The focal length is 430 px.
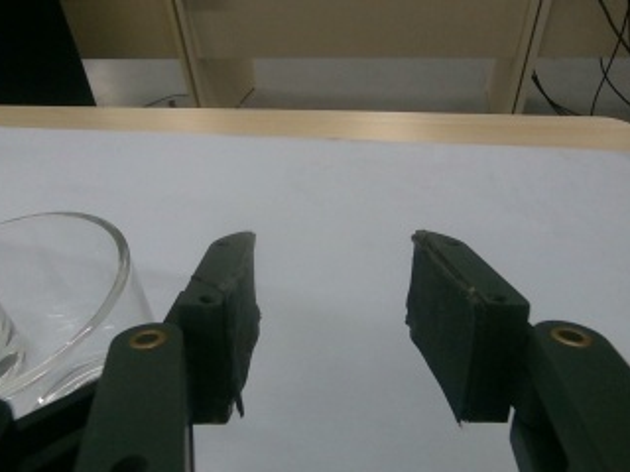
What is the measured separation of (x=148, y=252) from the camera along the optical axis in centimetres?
25.2

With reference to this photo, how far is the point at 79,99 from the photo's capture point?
1373 millimetres

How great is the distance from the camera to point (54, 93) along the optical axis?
128.6cm

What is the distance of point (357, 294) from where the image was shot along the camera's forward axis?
0.22 metres

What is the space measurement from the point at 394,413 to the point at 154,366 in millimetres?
131

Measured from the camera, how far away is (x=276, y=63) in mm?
2498

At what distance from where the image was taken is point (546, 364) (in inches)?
2.54

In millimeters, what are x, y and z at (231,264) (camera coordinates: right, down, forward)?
(-17, 6, 87)

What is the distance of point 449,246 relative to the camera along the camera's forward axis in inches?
3.63

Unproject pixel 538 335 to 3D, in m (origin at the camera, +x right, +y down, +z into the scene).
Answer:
(0.035, 0.016, 0.069)

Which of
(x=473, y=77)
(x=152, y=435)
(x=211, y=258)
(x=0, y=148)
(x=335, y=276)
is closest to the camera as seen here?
(x=152, y=435)

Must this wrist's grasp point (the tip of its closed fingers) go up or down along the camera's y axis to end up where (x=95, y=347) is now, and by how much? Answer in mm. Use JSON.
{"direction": "down", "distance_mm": 20}

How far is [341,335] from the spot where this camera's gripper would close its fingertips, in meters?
0.10

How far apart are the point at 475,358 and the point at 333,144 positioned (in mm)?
281

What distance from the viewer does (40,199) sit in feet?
1.00

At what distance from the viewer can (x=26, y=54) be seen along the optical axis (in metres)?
1.18

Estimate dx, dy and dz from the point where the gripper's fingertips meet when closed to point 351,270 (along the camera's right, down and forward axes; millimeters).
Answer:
(16, 12, 118)

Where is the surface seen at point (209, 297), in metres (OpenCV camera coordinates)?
(-0.019, 0.011, 0.075)

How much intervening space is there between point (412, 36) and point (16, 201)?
55.51 inches

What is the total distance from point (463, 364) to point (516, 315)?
0.01 meters

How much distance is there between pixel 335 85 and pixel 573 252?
84.04 inches

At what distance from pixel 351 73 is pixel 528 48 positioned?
3.598 ft

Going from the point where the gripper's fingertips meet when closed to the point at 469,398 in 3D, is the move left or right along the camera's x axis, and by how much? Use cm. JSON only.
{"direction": "right", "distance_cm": 2.4}

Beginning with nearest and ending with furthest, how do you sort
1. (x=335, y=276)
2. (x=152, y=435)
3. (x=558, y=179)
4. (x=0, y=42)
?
(x=152, y=435)
(x=335, y=276)
(x=558, y=179)
(x=0, y=42)

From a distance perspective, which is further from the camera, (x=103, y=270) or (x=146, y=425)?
(x=103, y=270)

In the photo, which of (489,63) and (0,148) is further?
(489,63)

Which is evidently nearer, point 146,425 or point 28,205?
point 146,425
